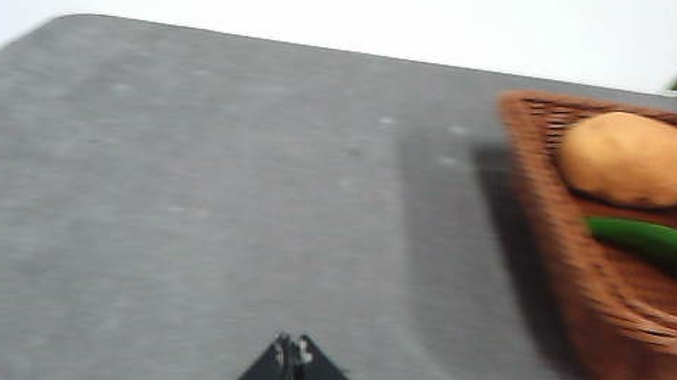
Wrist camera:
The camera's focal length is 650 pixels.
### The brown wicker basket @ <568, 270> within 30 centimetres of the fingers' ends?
Yep

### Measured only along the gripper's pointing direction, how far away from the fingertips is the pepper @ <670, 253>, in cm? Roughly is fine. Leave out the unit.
24

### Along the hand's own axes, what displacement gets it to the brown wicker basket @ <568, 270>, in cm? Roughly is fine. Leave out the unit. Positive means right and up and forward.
[13, -5, 16]

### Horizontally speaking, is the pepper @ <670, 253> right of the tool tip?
Yep

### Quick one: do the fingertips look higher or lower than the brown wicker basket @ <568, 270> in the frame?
Lower

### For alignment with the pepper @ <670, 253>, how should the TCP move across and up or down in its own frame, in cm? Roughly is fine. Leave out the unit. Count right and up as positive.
[22, -8]

